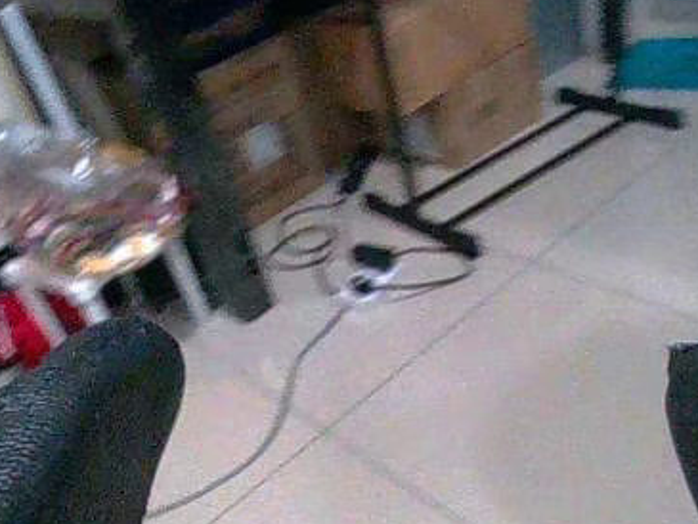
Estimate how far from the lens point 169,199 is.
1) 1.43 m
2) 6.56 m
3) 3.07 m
1)

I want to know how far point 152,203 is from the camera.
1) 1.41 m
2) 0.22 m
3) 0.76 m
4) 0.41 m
1)

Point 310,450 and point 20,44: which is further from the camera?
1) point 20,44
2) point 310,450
1)

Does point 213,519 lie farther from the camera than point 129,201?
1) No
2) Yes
1)

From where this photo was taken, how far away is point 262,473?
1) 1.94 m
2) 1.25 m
2)

